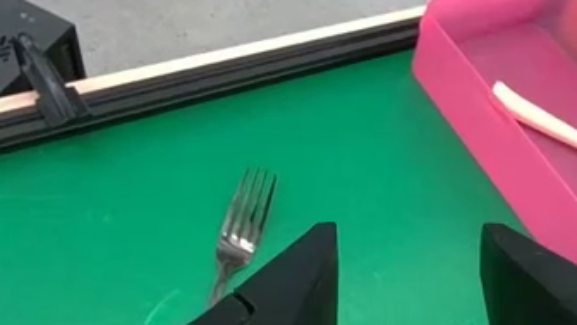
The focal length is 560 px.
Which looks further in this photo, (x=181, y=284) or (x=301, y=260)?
(x=181, y=284)

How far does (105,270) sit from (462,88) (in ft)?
0.904

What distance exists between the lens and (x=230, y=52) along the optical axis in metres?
0.435

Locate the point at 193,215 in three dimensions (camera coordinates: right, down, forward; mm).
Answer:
(-60, 34, 373)

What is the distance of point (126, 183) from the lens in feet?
1.244

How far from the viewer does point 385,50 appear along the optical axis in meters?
0.470

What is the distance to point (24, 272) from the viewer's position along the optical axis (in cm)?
34.2

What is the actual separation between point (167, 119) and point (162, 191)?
0.191 ft

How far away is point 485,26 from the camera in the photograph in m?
0.487

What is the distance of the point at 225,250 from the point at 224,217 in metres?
0.025

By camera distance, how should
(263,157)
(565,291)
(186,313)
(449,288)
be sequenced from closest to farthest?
(565,291) → (186,313) → (449,288) → (263,157)

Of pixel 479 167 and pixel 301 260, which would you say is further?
pixel 479 167

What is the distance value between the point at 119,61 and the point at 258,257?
4.047ft

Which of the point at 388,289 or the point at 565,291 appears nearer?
the point at 565,291

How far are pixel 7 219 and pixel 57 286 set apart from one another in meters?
0.054

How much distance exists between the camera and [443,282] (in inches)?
14.68

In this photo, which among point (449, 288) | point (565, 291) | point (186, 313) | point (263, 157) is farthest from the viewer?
point (263, 157)

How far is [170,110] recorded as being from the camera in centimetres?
41.3

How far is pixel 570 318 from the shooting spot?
66mm

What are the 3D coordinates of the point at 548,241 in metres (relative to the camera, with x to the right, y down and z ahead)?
(0.189, 0.058, 0.385)

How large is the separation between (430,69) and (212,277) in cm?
23.4

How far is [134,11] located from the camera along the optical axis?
158.1cm

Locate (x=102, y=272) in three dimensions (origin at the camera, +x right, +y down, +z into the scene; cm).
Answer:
(-10.9, 6.5, 34.7)
